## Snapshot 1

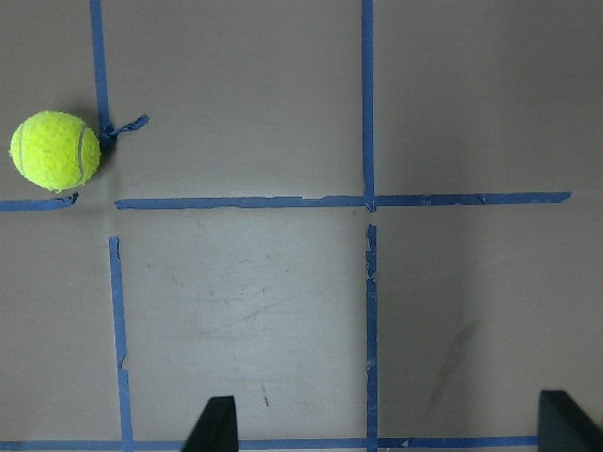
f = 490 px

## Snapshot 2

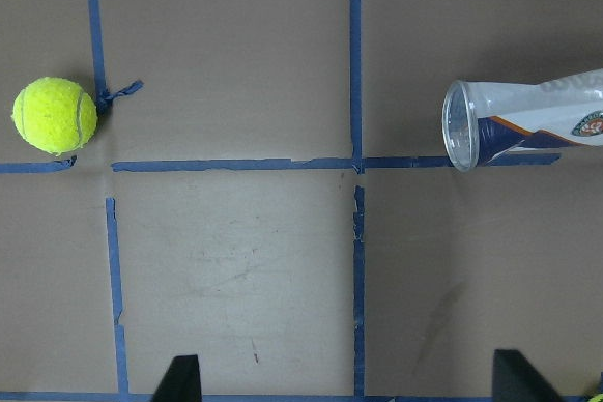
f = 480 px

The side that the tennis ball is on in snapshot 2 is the left.
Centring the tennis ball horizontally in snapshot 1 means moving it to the right.
